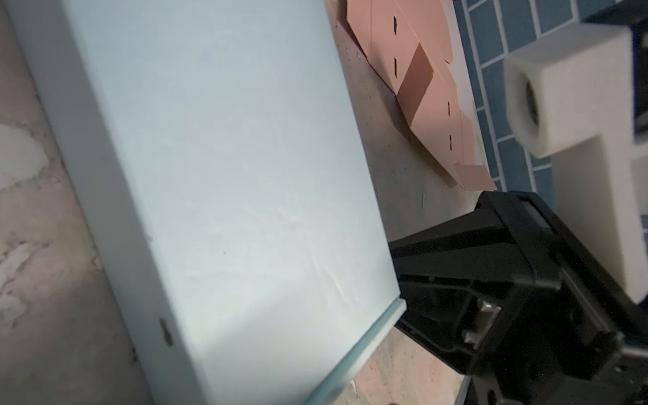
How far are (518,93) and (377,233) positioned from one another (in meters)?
0.069

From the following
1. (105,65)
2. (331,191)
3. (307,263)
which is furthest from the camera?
(331,191)

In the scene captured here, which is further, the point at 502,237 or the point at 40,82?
the point at 502,237

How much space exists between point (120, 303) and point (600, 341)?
0.159m

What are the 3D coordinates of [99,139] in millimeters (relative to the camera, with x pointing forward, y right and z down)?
(61, -50, -13)

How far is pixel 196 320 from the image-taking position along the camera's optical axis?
6.1cm

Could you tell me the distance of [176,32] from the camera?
7.6 cm

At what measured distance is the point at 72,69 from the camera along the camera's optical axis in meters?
0.061

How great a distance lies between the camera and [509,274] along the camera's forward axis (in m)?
0.130

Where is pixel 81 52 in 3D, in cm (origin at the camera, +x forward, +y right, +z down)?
(5.7, -4.9, -2.8)

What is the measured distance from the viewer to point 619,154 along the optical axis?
11.4 centimetres

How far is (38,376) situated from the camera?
62mm

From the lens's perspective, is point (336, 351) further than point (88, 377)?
Yes

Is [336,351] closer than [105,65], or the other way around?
[105,65]

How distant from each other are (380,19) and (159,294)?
11.98 inches

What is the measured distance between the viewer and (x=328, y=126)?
0.126 meters

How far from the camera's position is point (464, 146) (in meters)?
0.478

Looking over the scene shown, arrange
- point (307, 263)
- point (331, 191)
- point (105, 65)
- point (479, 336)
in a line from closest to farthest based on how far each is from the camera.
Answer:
point (105, 65)
point (307, 263)
point (331, 191)
point (479, 336)

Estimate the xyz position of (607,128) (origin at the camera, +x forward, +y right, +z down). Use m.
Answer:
(0.113, 0.085, -0.020)

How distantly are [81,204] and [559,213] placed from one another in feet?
0.650

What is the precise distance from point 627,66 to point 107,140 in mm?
140

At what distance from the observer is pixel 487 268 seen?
135mm

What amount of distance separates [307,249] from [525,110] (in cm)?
9.4
